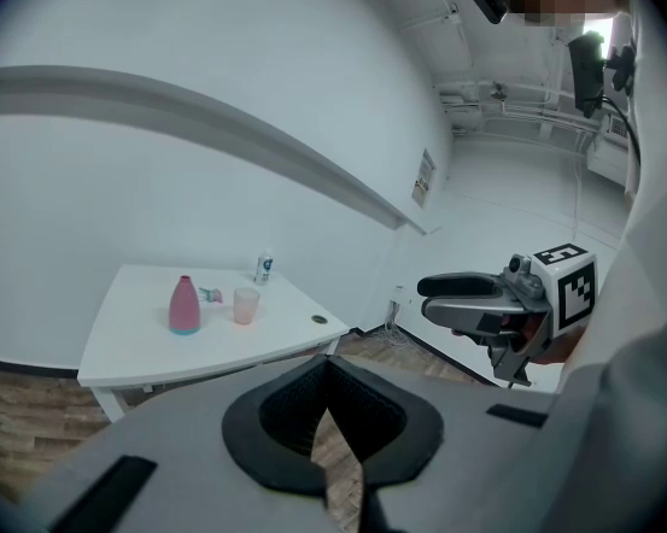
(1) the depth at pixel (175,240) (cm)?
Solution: 67.8 centimeters from the camera.
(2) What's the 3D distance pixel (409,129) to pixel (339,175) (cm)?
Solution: Somewhere around 86.6 centimeters.
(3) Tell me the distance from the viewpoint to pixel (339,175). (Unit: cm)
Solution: Estimated at 116.9 centimeters.
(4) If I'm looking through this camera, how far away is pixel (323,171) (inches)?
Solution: Roughly 43.6 inches.
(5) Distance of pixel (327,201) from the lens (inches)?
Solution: Depth: 47.8 inches.
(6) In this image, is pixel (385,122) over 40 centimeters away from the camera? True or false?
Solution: true
